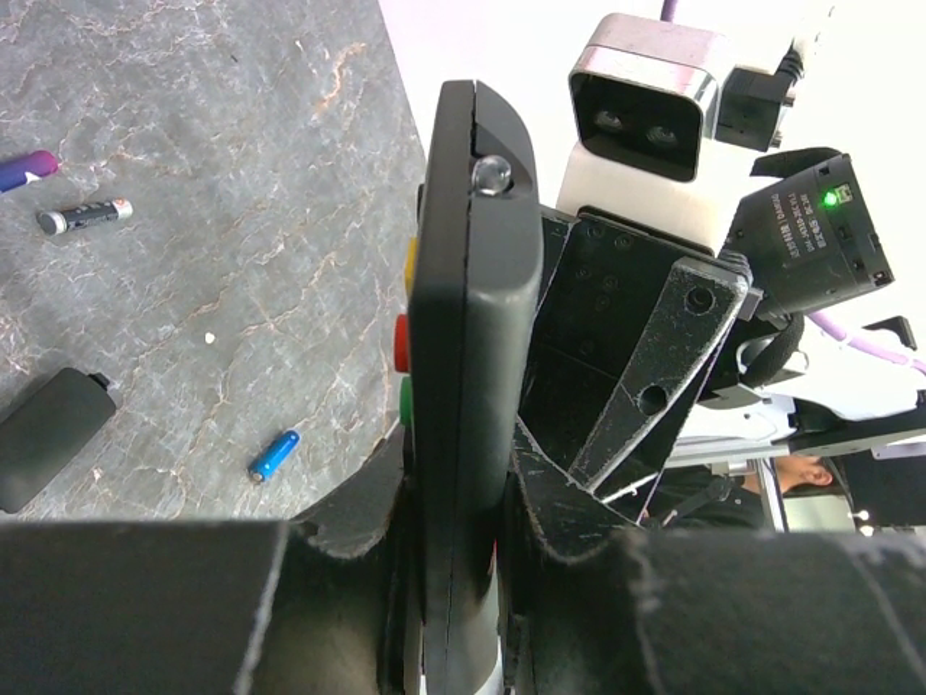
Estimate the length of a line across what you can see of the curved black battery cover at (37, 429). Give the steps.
True span: about 2.7 cm
Opposite edges: (18, 409), (68, 460)
Apparent span = sqrt((68 - 18)^2 + (460 - 409)^2) = 71 px
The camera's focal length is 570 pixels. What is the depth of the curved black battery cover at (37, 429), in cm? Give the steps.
Distance = focal length * true span / apparent span = 570 * 2.7 / 71 = 21.7 cm
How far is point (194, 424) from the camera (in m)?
0.301
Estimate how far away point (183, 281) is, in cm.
31.1
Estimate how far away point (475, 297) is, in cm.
5.9
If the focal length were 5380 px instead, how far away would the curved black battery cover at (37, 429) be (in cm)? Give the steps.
Distance = focal length * true span / apparent span = 5380 * 2.7 / 71 = 204.6 cm
